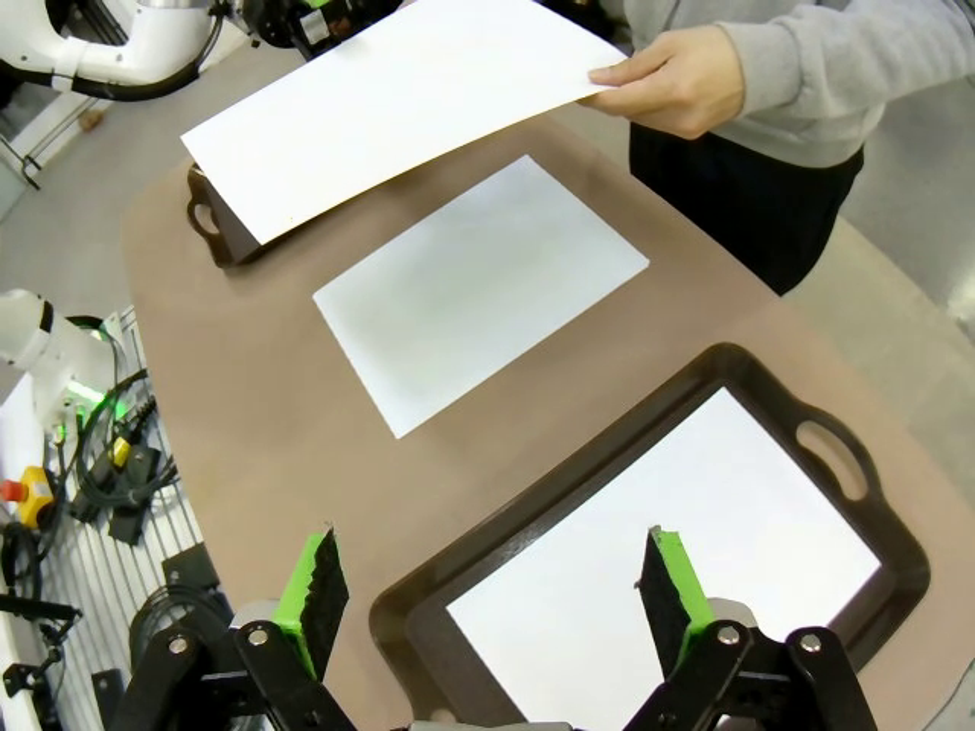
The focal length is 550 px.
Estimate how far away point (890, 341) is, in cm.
130.0
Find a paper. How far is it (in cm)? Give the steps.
Position in the image: (512, 259)
Edges: (354, 367), (587, 208)
Apparent size = sqrt((587 - 354)**2 + (367 - 208)**2) = 282 px
Actual size ~ 29.5 cm
Distance from the camera = focal length * actual size / apparent size = 550 * 29.5 / 282 = 57.5 cm
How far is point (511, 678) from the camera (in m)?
0.38
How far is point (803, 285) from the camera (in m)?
1.42
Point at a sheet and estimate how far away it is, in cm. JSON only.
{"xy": [556, 625], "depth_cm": 39.6}
